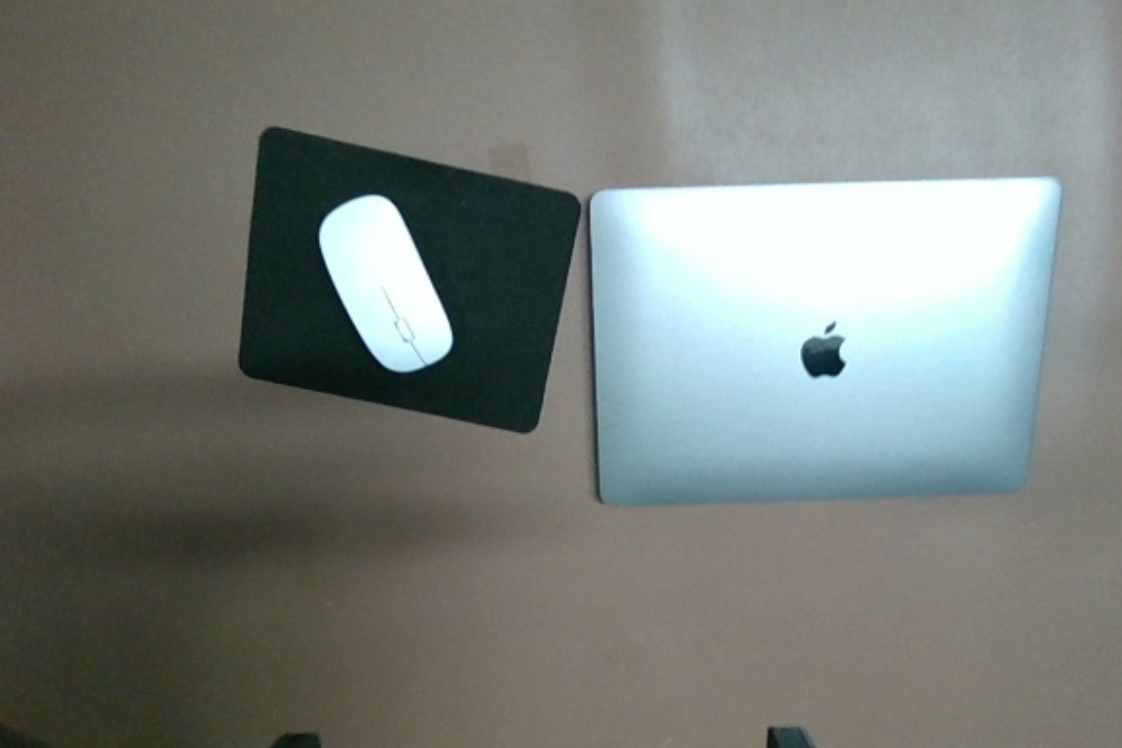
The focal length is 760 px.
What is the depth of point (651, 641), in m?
0.57
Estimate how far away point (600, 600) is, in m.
0.56
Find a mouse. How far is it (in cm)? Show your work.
Location: (384, 283)
Endpoints: (346, 204), (421, 368)
Size in pixels = sqrt((421 - 346)**2 + (368 - 204)**2) = 180 px
True size ~ 11.1 cm
Depth = focal length * true size / size in pixels = 760 * 11.1 / 180 = 46.9 cm
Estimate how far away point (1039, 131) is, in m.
0.47
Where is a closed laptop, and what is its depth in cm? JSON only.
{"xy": [824, 339], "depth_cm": 50.4}
